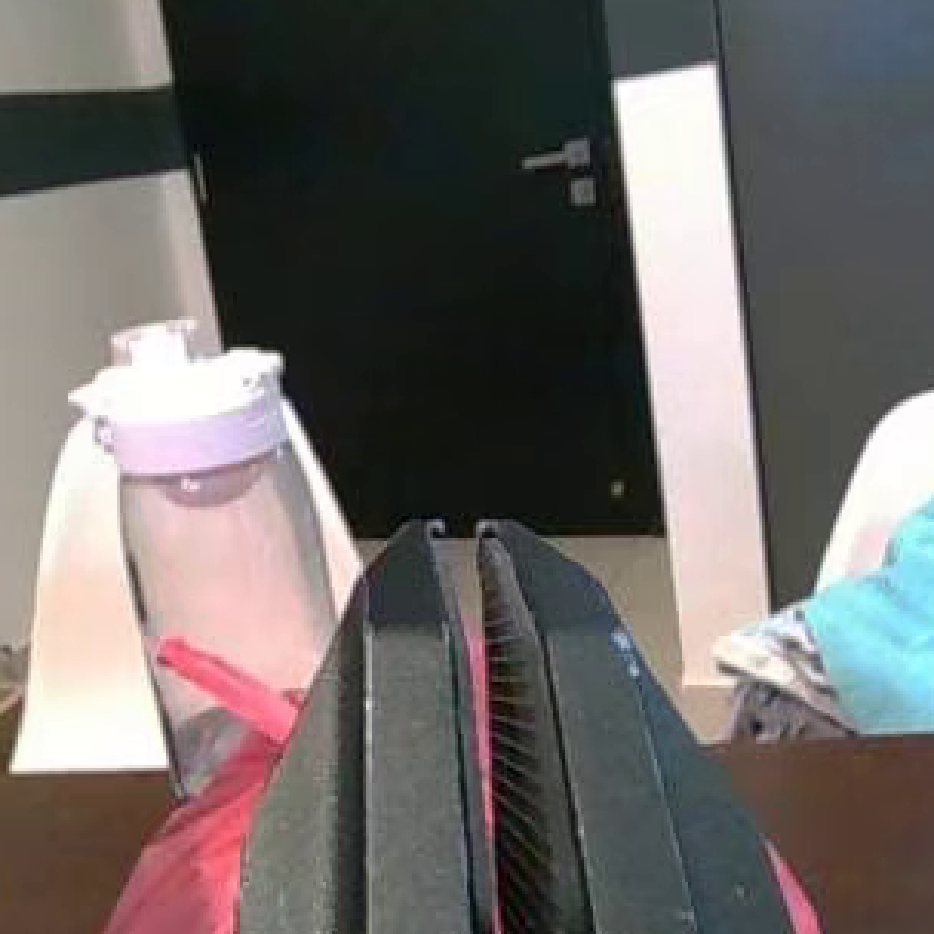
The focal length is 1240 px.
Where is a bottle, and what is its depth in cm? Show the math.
Location: (219, 514)
Edges: (128, 571), (315, 521)
Size in pixels = sqrt((315 - 128)^2 + (571 - 521)^2) = 194 px
True size ≈ 7.1 cm
Distance = focal length * true size / size in pixels = 1240 * 7.1 / 194 = 45.4 cm
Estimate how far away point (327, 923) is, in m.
0.068
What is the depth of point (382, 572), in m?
0.095
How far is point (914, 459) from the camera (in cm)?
95.1
